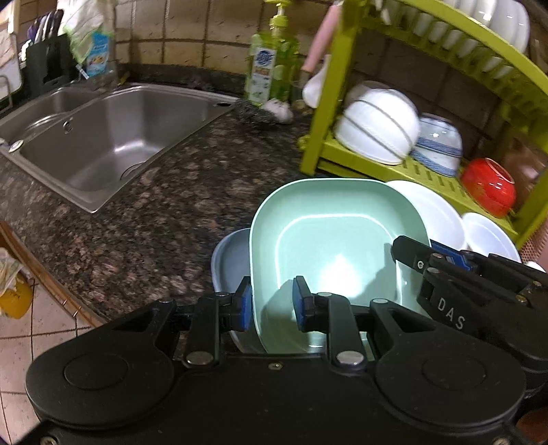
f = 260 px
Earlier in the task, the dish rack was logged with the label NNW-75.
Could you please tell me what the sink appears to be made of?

Stainless steel

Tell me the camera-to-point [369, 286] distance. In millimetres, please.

173

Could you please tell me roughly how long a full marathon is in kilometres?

About 42.2 kilometres

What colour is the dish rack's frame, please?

The dish rack's frame is lime green.

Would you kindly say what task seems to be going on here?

The gripper seems to be handling a dish beside a dish rack, perhaps to put it away or take it out.

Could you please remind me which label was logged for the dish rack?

NNW-75

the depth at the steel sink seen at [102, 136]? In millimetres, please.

595

